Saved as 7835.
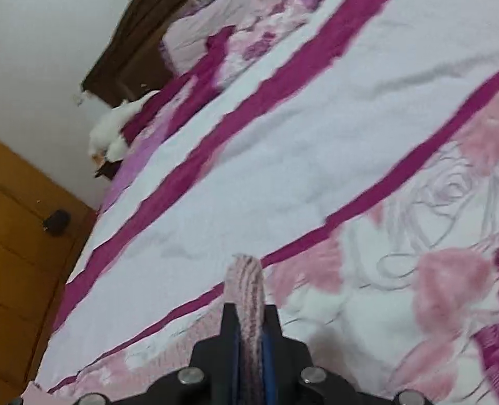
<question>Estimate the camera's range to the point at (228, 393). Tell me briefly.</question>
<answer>About 6.9 centimeters.</answer>
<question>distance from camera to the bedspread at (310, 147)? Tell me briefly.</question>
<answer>Estimated at 26.8 centimeters.</answer>
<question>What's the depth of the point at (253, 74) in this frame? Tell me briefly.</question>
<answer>Somewhere near 57.4 centimeters.</answer>
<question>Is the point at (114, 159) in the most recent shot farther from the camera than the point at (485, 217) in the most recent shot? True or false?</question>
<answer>True.</answer>
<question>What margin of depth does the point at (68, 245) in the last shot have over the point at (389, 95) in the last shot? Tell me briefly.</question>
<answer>It's 190.4 centimeters deeper.</answer>
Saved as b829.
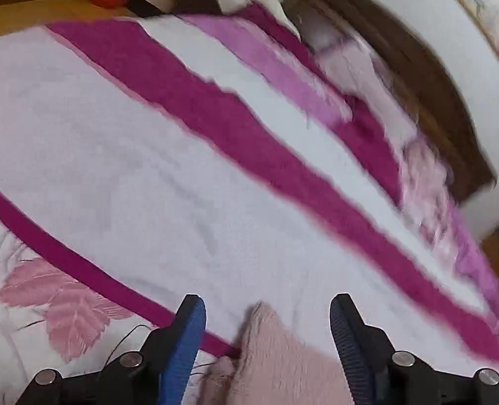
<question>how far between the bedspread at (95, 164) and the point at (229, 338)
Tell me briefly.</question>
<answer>Estimated: 16.2 centimeters.</answer>
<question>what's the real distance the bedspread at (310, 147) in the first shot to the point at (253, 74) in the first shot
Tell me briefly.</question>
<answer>Estimated: 36.8 centimeters.</answer>
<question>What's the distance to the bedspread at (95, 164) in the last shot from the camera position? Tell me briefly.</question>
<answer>Looks like 21.2 centimeters.</answer>
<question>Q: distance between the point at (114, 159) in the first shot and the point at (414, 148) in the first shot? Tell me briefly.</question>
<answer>Straight line: 187.6 centimeters.</answer>
